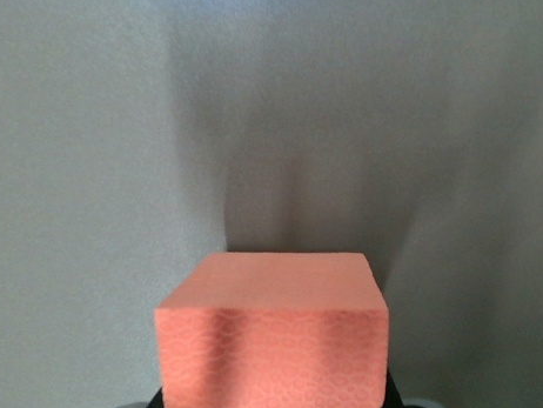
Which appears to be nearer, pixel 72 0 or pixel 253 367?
pixel 253 367

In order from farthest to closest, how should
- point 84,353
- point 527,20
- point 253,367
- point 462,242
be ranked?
1. point 84,353
2. point 462,242
3. point 527,20
4. point 253,367

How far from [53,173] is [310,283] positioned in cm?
11.2

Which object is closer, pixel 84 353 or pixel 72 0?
pixel 72 0

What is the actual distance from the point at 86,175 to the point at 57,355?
85 millimetres

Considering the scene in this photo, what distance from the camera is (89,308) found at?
200 millimetres

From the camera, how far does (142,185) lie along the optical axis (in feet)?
0.60

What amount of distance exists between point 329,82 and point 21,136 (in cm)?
11.6

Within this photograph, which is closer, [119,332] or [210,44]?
[210,44]

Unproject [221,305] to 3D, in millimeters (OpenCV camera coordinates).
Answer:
(-12, 25, 114)

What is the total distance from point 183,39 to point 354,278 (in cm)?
10.2

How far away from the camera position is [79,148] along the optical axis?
178 mm

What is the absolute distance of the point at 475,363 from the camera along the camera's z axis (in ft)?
0.67

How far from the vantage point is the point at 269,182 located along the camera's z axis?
7.07 inches

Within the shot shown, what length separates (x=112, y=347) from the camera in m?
0.21

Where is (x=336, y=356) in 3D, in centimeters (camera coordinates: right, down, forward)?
(1.6, 3.8, 11.2)

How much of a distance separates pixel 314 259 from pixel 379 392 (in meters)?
0.06

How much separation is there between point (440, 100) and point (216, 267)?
0.10 meters

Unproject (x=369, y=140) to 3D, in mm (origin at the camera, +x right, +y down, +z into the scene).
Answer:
(38, -24, 173)

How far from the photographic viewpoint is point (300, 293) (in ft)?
0.41

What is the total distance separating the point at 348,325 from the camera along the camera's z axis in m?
0.11

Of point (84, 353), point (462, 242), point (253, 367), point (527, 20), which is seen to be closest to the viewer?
point (253, 367)

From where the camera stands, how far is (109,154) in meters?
0.18
